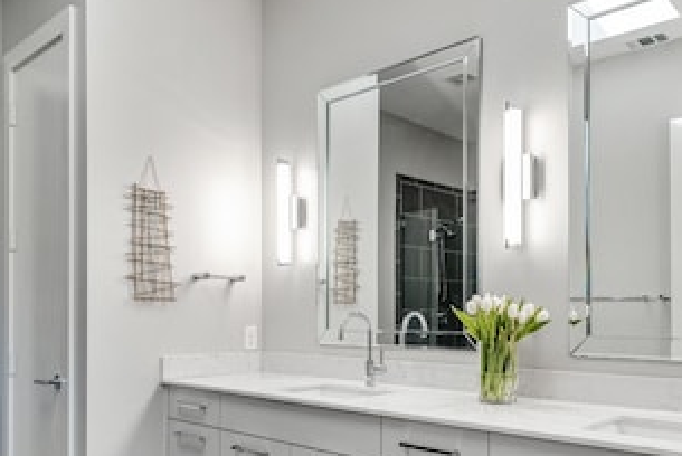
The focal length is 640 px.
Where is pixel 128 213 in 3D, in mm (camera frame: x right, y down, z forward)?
(-888, -42, 2891)

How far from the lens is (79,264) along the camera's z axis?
278 cm

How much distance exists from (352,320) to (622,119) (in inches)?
56.2

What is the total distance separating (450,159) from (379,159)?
399 mm

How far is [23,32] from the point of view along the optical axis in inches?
132

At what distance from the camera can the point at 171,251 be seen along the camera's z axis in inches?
118

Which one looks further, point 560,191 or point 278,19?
point 278,19

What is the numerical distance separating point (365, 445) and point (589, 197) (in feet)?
3.69

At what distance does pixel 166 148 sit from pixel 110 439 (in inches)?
50.8

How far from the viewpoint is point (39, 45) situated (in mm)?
3152

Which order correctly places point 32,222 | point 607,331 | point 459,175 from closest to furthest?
point 607,331
point 459,175
point 32,222

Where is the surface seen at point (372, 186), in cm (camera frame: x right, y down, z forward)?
(15, -17, 293)

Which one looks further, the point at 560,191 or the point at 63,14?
the point at 63,14

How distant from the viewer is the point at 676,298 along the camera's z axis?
1924 mm

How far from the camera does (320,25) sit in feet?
10.6

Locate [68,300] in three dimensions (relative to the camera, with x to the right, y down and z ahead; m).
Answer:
(-1.12, 0.32, 2.81)

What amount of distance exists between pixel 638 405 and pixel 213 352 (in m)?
1.95

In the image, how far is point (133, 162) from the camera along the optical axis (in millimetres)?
2939

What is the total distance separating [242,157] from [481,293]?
151cm

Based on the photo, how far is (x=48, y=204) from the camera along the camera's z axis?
303 cm

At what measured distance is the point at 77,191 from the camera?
2824 mm

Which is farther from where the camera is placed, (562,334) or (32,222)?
(32,222)

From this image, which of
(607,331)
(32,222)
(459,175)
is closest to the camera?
(607,331)
